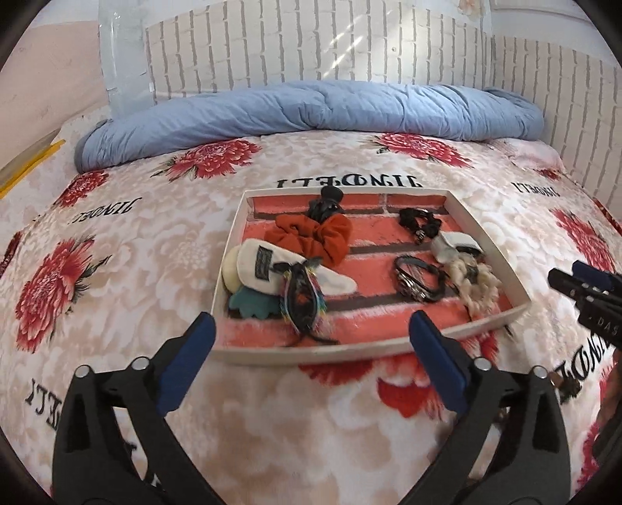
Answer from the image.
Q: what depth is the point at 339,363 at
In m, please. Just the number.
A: 0.188
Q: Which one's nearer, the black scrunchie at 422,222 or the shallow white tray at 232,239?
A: shallow white tray
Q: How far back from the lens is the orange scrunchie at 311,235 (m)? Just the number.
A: 0.269
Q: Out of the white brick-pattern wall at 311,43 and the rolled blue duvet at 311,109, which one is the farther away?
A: white brick-pattern wall
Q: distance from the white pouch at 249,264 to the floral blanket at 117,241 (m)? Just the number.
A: 0.295
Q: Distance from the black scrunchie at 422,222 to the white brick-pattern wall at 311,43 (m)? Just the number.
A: 1.006
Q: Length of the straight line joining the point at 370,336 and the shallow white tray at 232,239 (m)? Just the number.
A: 0.181
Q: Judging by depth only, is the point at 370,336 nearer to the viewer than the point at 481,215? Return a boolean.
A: True
